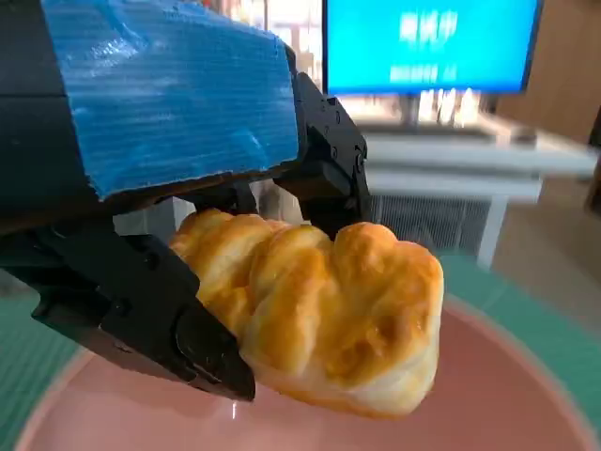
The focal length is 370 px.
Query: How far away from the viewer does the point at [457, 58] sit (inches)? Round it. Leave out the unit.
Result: 40
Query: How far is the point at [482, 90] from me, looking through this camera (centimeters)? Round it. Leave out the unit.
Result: 105
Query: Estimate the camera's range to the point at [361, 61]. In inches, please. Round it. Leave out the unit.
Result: 41
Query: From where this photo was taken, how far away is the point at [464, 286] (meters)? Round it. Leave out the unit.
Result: 0.40
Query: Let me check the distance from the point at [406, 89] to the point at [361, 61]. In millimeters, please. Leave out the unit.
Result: 155
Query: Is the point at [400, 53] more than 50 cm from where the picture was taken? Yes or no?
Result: yes
